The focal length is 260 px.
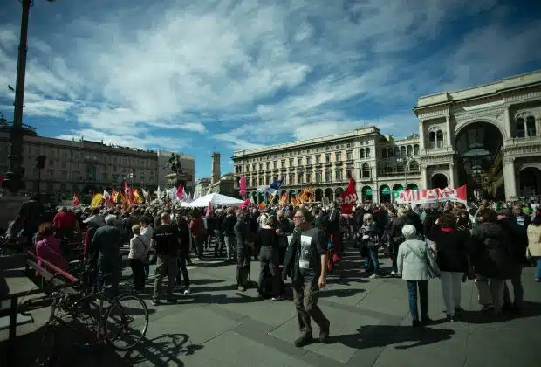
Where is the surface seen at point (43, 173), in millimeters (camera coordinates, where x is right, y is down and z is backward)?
(-55715, -2460, -63406)

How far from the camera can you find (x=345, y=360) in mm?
3559

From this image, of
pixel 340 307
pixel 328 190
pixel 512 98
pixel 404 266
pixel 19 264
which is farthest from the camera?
pixel 328 190

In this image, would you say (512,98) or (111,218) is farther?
(512,98)

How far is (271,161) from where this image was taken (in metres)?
73.6

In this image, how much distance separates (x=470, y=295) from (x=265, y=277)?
4.72 m

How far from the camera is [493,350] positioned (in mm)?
3650

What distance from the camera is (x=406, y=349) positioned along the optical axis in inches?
148

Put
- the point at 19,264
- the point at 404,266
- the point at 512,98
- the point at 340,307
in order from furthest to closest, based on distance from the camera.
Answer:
the point at 512,98, the point at 19,264, the point at 340,307, the point at 404,266

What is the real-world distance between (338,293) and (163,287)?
4.71 m

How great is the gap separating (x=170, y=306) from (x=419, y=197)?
57.8 ft

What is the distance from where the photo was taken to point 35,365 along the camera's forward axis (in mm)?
3404

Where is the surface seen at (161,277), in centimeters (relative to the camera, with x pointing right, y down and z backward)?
(-245, 212, -584)

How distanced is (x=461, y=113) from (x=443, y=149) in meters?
6.47

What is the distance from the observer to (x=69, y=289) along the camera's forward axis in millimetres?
3635

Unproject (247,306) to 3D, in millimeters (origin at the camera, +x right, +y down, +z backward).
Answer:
(-500, 2653, -5598)

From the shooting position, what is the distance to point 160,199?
86.7 ft

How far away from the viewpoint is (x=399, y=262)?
15.3 feet

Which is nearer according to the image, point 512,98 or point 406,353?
point 406,353

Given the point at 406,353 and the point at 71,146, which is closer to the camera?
the point at 406,353

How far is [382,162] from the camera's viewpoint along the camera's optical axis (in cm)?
5762

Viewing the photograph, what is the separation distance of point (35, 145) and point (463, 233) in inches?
3358

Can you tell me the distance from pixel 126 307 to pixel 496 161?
60.5 metres
